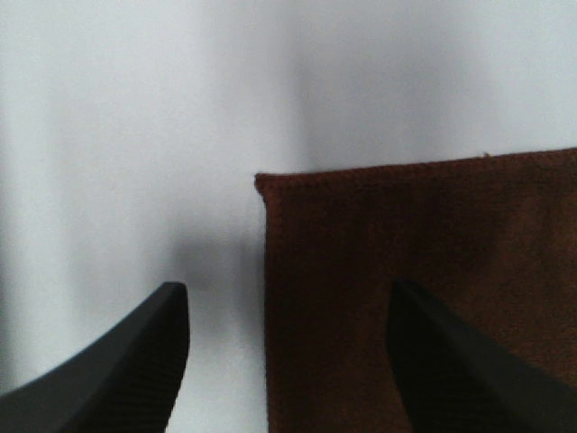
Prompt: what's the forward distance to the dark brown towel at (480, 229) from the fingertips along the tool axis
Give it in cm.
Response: 2.6 cm

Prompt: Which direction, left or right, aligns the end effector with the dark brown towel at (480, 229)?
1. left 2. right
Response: 2

